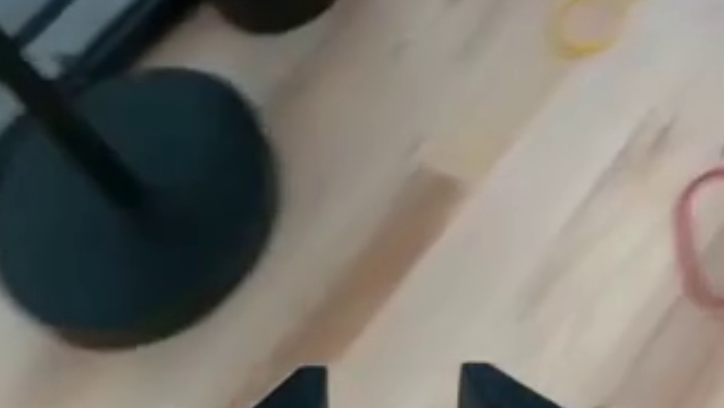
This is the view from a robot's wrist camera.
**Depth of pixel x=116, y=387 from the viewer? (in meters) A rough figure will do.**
The camera is 0.34 meters from pixel x=116, y=387.

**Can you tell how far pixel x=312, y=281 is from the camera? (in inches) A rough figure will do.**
It's 14 inches away.

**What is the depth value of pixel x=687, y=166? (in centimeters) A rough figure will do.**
I'd say 33 centimeters.

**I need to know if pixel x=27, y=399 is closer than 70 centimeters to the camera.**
yes

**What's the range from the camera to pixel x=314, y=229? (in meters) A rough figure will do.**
Looks like 0.36 meters.

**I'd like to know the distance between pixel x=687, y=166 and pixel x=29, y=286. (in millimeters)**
My estimate is 299 millimeters.

